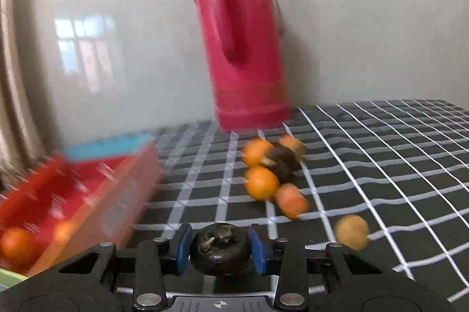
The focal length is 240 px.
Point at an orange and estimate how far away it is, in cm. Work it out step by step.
Position in the image: (261, 184)
Endpoints: (251, 196), (269, 170)
Size in the image = √((269 - 251)² + (196 - 170)²) = 32 px
True size ≈ 2.9 cm
Depth = focal length × true size / size in the image = 240 × 2.9 / 32 = 21.8 cm
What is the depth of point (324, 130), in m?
0.365
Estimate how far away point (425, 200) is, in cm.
17.0
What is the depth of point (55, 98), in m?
0.577
